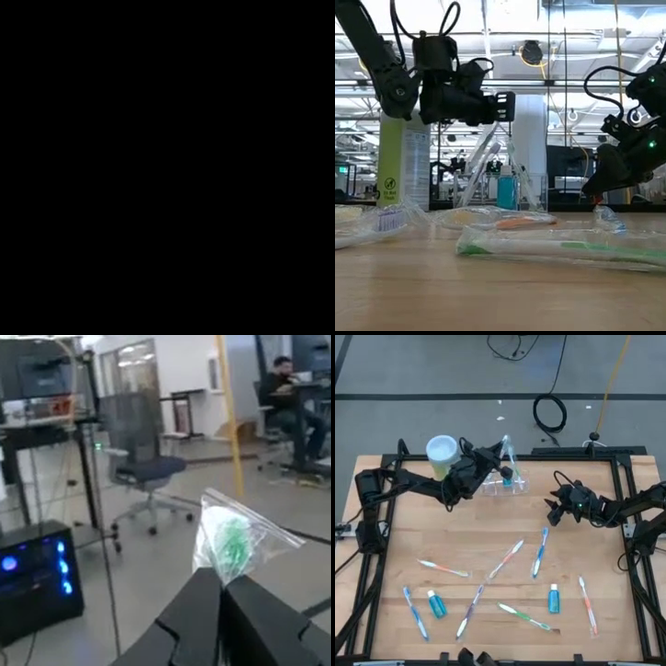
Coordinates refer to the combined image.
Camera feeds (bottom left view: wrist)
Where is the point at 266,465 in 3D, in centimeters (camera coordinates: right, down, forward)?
(116.8, -40.9, 509.8)

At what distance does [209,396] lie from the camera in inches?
227.67

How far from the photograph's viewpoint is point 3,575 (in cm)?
210.1

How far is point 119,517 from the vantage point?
358.4 cm

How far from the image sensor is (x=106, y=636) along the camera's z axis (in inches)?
81.34

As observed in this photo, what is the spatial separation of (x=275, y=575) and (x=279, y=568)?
0.087 metres

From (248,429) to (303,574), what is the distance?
130.89 inches

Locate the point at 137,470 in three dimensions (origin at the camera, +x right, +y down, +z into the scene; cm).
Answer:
(-21.8, -22.8, 339.2)

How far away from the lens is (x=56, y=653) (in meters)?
1.979

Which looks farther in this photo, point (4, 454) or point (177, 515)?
point (177, 515)

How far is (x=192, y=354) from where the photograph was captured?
5.597 m

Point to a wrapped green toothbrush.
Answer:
(228,545)

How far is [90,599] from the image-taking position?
244.8cm

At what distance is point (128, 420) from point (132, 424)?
0.048 meters

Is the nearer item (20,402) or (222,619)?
(222,619)

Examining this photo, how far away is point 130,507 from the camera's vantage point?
376.8cm

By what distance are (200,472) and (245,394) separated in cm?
129.1

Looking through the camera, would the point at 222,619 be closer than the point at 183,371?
Yes
